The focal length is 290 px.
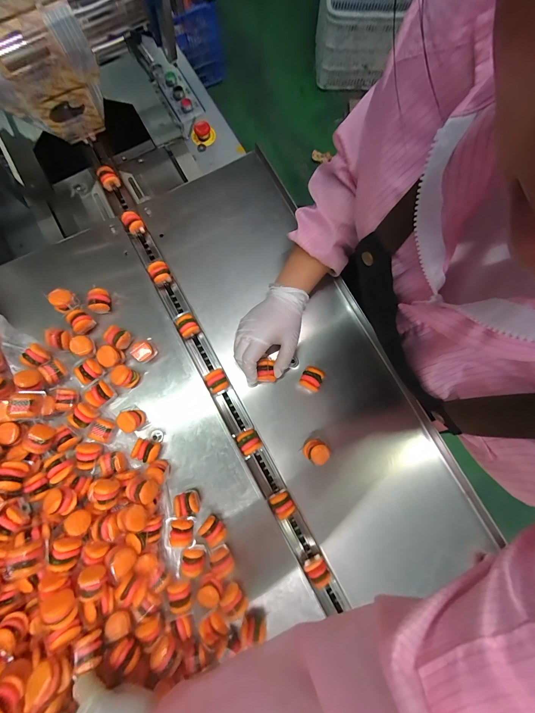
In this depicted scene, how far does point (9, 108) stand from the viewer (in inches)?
14.93

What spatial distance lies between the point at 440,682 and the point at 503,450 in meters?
0.14

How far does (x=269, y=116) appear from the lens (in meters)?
1.57

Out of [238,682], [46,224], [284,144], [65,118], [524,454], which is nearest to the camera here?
[524,454]

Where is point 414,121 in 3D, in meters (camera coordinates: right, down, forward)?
(0.110, -0.176, 0.219)

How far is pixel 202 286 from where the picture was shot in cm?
48.6

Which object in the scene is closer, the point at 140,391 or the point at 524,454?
the point at 524,454

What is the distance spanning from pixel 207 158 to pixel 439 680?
89.3 cm

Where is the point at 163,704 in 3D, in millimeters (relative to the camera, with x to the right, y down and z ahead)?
(-92, 310, 262)

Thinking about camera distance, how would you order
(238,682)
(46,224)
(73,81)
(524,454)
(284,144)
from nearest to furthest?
(524,454), (238,682), (73,81), (46,224), (284,144)

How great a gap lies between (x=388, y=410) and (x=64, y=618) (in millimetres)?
488

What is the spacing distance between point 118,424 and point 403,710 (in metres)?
0.39

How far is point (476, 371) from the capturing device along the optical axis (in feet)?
0.75

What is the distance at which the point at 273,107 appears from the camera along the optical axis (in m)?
1.58

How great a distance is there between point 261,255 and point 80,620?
538mm

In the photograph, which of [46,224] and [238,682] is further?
[46,224]

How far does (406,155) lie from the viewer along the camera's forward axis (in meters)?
0.23

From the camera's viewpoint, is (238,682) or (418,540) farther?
(418,540)

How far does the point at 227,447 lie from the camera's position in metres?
0.43

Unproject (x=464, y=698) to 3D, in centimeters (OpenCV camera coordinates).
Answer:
(10.8, 18.7, 16.1)

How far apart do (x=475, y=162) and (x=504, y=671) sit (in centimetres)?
27.7

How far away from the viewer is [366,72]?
4.329 ft

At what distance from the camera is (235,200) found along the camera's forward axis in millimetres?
503
